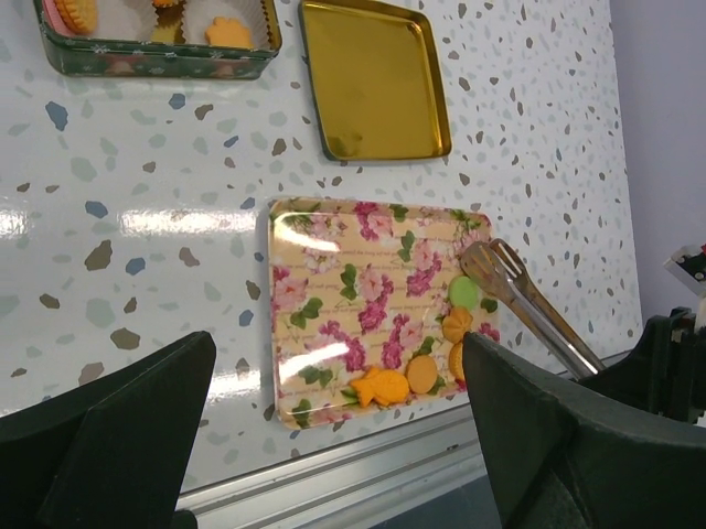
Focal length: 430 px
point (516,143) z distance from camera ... 24 in.
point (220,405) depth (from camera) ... 14 in.
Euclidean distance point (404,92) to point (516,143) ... 8 in.
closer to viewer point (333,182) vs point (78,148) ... Point (78,148).
